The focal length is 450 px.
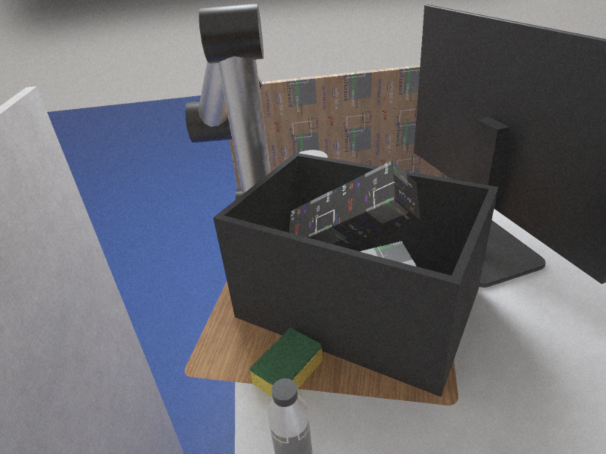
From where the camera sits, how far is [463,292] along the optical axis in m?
0.61

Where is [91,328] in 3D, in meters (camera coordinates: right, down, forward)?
(-0.461, 0.220, 0.974)

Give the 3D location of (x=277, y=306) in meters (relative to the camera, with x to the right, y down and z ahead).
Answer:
(-0.042, 0.132, 0.744)

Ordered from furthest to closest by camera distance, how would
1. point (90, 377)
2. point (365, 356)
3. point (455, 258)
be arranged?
point (90, 377) > point (455, 258) > point (365, 356)

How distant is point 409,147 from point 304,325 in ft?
2.80

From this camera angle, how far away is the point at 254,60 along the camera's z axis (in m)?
0.77

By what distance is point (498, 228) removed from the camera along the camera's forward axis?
98.3 centimetres

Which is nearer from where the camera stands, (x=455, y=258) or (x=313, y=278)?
(x=313, y=278)

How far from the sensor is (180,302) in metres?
2.25

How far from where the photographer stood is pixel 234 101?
790 millimetres

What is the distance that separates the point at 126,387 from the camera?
1.14m

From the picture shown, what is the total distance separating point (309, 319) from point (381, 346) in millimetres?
123

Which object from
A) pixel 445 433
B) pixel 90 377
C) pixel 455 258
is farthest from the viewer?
pixel 90 377

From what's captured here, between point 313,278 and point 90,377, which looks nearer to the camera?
point 313,278

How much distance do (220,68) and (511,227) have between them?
27.86 inches

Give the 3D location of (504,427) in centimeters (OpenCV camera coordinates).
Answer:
(27.6, 27.6, 61.5)

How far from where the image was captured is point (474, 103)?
84.2cm

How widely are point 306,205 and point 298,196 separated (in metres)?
0.18

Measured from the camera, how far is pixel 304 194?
0.92 metres

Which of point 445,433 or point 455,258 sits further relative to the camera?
point 455,258

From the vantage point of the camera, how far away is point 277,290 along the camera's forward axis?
28.45 inches

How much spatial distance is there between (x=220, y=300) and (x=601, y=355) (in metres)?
0.65

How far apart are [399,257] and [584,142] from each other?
315 millimetres
